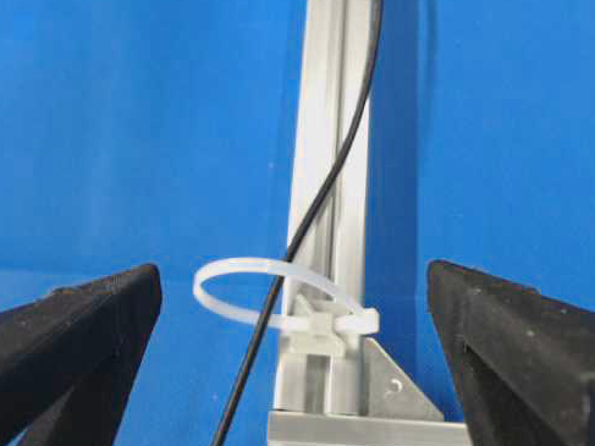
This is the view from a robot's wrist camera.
> Guess how far the point at (455,152) is from the lens. Give it in inches.
About 14.1 inches
> Where along the depth axis is the point at (387,435), counting from the camera in inches?
About 10.6 inches
> Estimate the camera's range to the point at (213,270). Give it in inches.
About 9.8 inches
> What depth does the camera see the point at (25,185) at in inches?
About 13.9 inches
> i need the depth for the point at (336,199)
Give it in inches.
About 12.4 inches
> the depth at the point at (231,303) in inches?
About 12.7 inches
> Estimate how far the point at (213,270) lies from the point at (282,137) in the physical scene. Give it in inches.
About 4.9 inches
